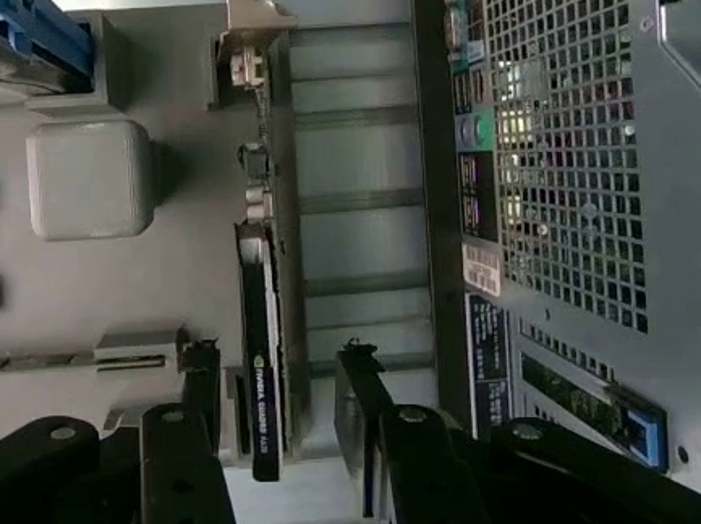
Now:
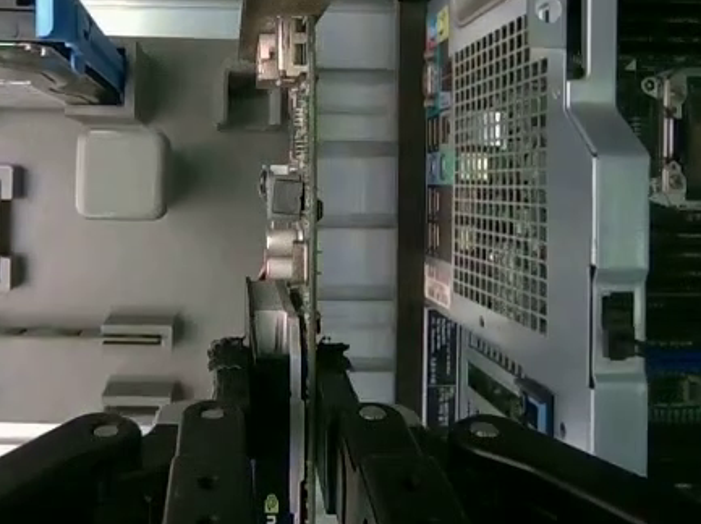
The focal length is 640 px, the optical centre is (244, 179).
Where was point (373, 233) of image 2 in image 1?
[395, 213]
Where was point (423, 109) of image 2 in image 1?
[447, 64]
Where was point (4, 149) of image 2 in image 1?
out of view
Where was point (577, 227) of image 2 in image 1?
[691, 197]
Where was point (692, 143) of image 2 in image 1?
out of view
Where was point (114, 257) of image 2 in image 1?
[103, 268]
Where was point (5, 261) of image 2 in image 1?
out of view
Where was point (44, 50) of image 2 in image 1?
out of view
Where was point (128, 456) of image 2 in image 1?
on the gripper
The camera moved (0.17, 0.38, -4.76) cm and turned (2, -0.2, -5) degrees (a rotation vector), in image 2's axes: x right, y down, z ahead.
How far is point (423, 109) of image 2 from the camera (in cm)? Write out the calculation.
In image 1: (447, 64)
Lens distortion: small
With the camera's turn undone = (447, 64) rotated by (-2, 0.2, 5) degrees = (457, 105)
Shift in x = 457 - 423 = 34 px
Pixels from centre = 457 - 244 = 213 px
Depth = (focal length * move right - pixels from centre * move ahead) / shift = (640 * 0.17 - 213 * (-4.76)) / 34 = (108.8 - (-1013.88)) / 34 = 1122.68 / 34 = 33.0 cm
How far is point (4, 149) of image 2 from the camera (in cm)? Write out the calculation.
In image 1: out of view, so can't triangulate
Estimated depth: about 33.9 cm
